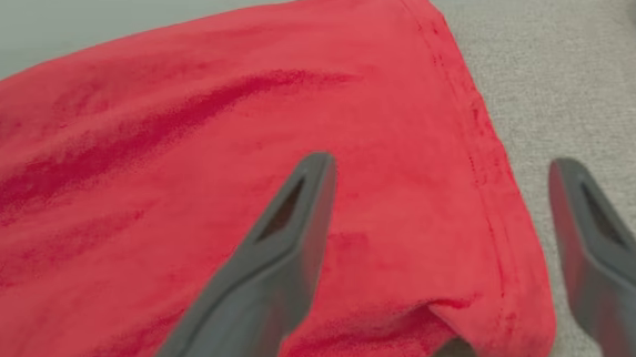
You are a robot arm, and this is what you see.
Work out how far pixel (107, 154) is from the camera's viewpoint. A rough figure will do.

10in or so.

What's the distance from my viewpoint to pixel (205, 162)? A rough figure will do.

10in.

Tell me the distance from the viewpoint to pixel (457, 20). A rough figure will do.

I'd say 13in.

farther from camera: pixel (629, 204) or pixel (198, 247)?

That's pixel (198, 247).

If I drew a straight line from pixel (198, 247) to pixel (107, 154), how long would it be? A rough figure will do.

Roughly 3in.

